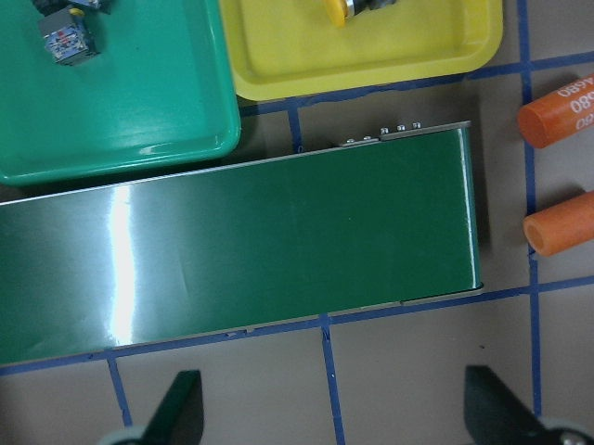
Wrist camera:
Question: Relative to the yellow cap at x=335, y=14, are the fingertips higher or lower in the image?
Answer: lower

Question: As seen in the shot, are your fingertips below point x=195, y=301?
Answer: yes

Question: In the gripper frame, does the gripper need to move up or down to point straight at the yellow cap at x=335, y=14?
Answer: up

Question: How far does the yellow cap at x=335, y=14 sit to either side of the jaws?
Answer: 2.1 cm right

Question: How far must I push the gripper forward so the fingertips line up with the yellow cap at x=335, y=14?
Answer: 25.7 cm

